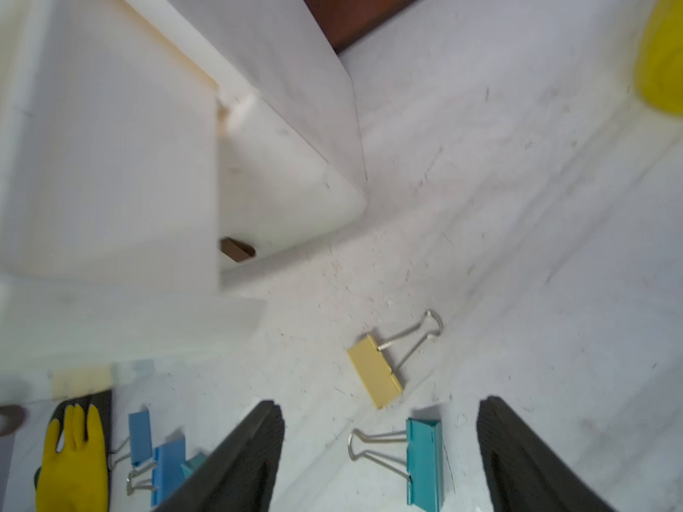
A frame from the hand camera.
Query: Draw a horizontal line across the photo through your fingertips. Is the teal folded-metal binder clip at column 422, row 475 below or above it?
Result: In the photo, the teal folded-metal binder clip at column 422, row 475 is below the fingertips.
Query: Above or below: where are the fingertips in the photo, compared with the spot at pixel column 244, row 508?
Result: The fingertips appear above the spot at pixel column 244, row 508 in the photo.
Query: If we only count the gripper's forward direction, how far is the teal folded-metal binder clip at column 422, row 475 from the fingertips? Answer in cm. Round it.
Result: 5cm more.
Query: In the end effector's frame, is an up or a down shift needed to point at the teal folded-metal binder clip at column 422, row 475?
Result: You'd move down.
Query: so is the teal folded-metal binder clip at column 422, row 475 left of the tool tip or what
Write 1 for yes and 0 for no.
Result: 0
